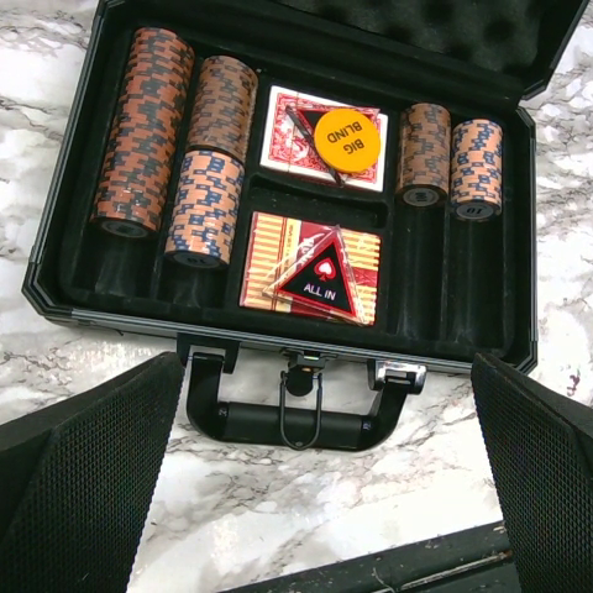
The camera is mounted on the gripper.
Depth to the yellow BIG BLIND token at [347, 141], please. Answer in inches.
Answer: 13.4 inches.
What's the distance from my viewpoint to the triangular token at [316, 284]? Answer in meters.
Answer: 0.317 meters.
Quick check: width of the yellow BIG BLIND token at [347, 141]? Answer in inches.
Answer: 1.9 inches.
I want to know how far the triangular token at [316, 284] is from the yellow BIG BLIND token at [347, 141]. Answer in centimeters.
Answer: 10.7 centimeters.
